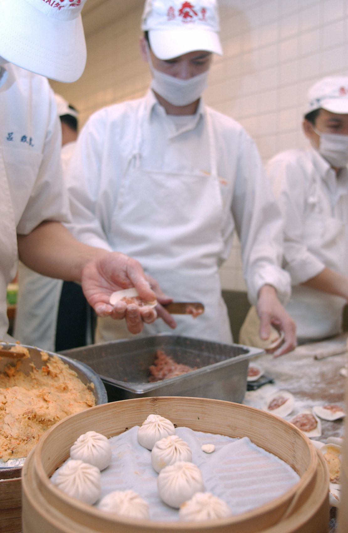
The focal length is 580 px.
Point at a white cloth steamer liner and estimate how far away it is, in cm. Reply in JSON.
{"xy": [218, 470], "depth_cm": 61.1}
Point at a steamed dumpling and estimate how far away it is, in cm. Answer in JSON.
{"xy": [125, 504], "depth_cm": 53.8}
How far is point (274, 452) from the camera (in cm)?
62.8
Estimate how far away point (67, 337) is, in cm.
202.1
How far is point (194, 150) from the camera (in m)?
1.47
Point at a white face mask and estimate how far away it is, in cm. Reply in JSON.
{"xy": [177, 86], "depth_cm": 136.7}
